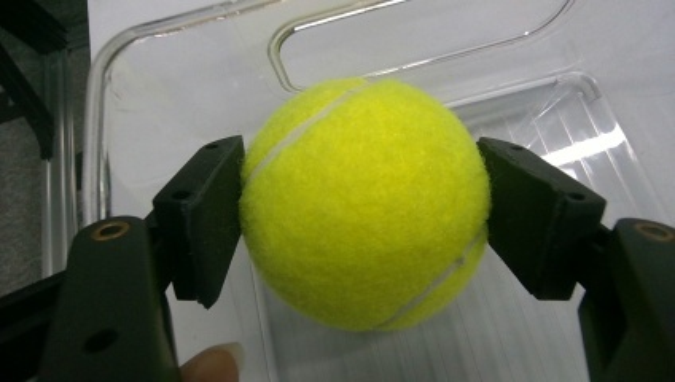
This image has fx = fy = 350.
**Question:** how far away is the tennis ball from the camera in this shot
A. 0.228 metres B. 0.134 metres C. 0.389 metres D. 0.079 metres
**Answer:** D

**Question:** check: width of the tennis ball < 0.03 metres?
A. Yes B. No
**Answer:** B

